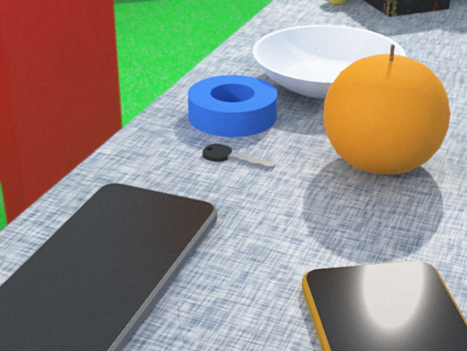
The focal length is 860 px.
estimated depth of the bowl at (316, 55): 707 millimeters
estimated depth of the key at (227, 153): 572 millimeters
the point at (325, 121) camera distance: 546 millimeters
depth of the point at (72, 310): 423 millimeters
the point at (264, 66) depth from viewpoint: 638 millimeters
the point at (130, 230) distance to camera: 484 millimeters
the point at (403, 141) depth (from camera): 514 millimeters
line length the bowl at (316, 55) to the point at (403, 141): 211 millimeters
